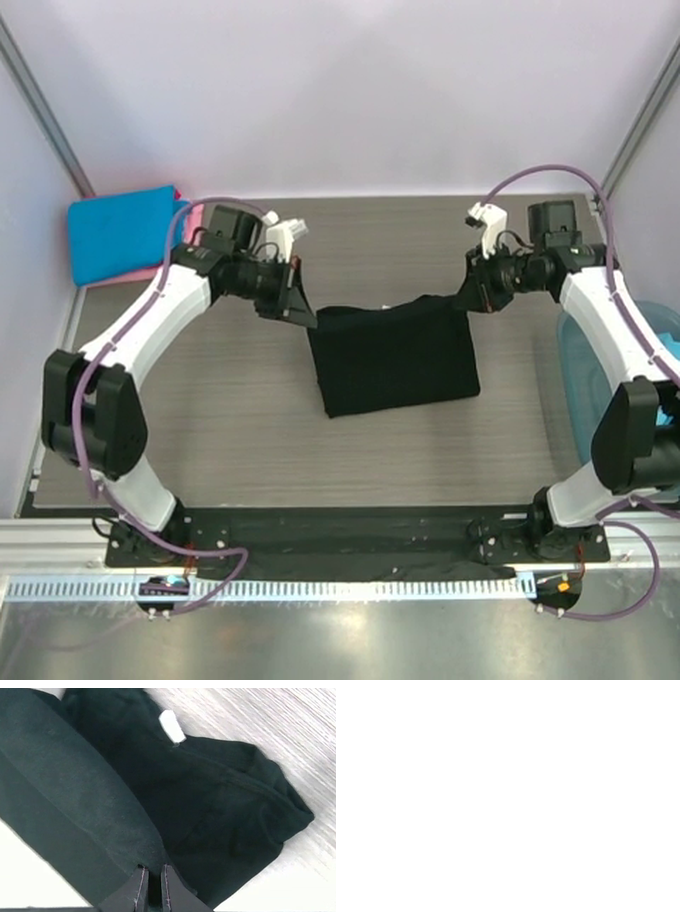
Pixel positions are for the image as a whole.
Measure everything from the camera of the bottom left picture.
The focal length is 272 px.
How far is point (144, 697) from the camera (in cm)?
27.3
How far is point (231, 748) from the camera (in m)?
0.254
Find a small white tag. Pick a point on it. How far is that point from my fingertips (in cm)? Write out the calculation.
Where the fingertips would meet: pixel (154, 871), depth ~ 14.9 cm
Small white tag: pixel (171, 727), depth ~ 26.2 cm
Ahead = object depth - fingertip depth = 26.2 - 14.9 = 11.3 cm
Right of the fingertips ~ 1.4 cm
Down from the fingertips ~ -12.6 cm
Total distance = sqrt(ahead**2 + right**2 + down**2) = sqrt(11.3**2 + 1.4**2 + (-12.6)**2) = 17.0 cm
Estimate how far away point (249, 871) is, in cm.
25.8
